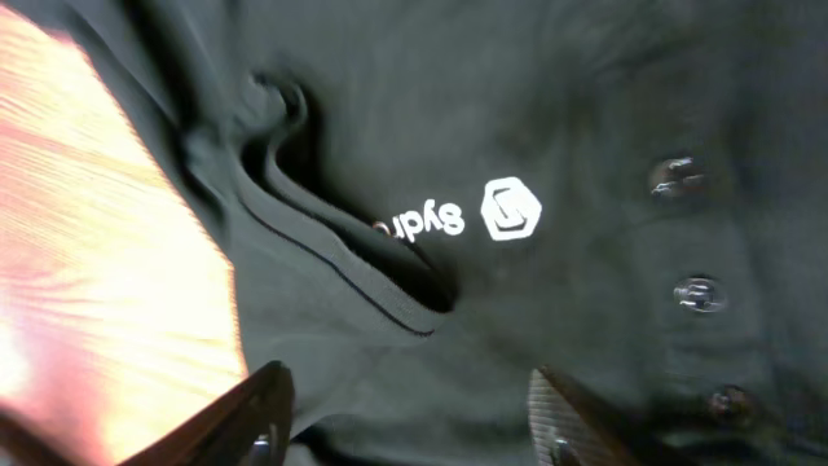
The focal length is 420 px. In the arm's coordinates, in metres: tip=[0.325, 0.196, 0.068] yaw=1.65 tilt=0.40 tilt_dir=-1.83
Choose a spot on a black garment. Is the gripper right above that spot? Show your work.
Black garment: at (409, 101)
Spot straight below the gripper: (485, 263)
Error right in the picture ≈ -0.033 m
Error up in the picture ≈ 0.061 m
Picture right, in the arm's axes = (cos(yaw), sin(yaw)) = (cos(1.65), sin(1.65)) = (-0.079, 0.997)
Picture up, in the arm's axes = (-sin(yaw), cos(yaw)) = (-0.997, -0.079)
Move = error right * picture right + error up * picture up = -0.033 * (-0.079, 0.997) + 0.061 * (-0.997, -0.079) = (-0.058, -0.038) m
Target = tip + move = (0.325, 0.196) + (-0.058, -0.038) = (0.267, 0.158) m
Distance to move = sqrt((-0.058)^2 + (-0.038)^2) = 0.069 m
Lined up (within 0.02 m)? 0.069 >= 0.02, so no
